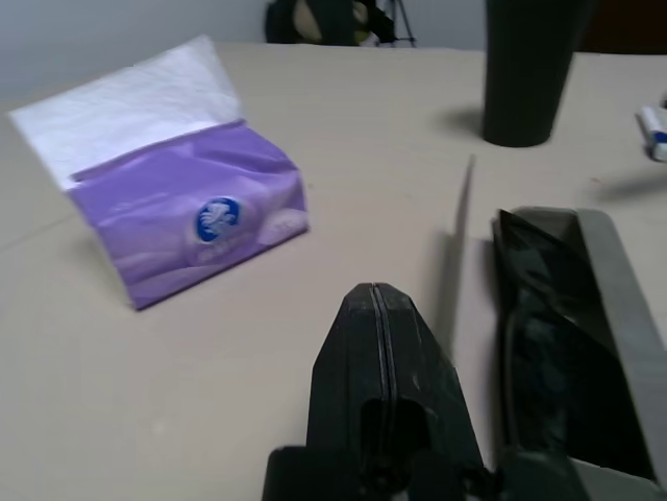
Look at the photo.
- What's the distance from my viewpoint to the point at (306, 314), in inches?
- 8.4 inches.
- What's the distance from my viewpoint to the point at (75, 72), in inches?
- 47.6 inches.
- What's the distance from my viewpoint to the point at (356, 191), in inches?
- 12.5 inches.
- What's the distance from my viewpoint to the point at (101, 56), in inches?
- 49.4 inches.
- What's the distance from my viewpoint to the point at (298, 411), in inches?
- 6.6 inches.
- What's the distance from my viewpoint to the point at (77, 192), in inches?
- 8.4 inches.
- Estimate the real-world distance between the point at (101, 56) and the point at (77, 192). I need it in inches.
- 52.3 inches.
